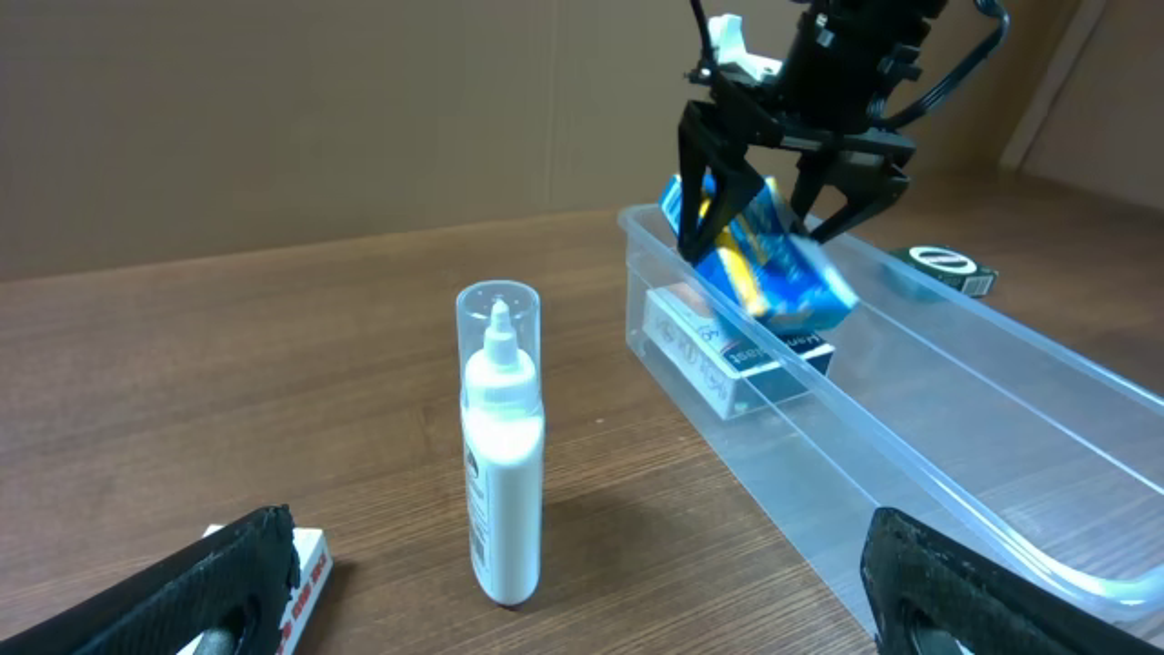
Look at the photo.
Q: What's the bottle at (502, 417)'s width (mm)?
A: Maybe 29 mm.
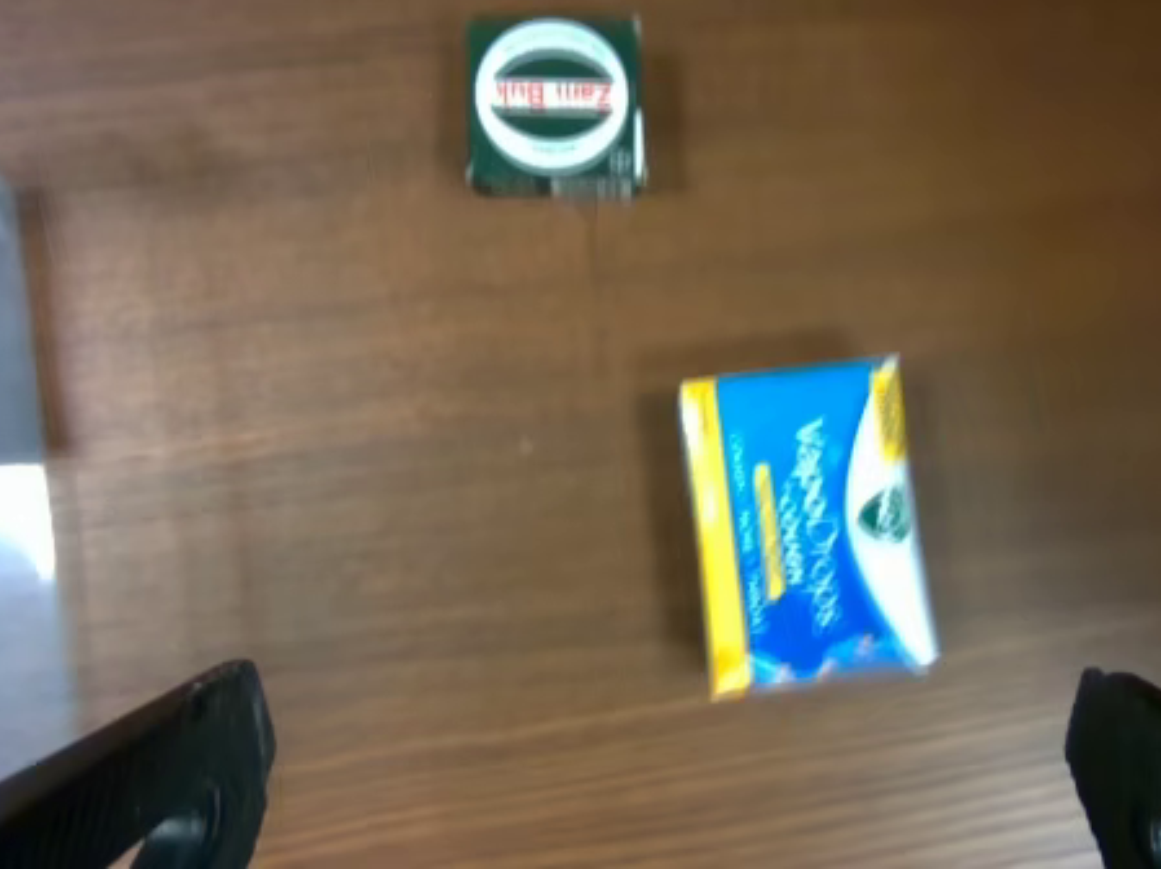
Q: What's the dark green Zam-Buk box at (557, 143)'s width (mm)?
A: Maybe 63 mm.
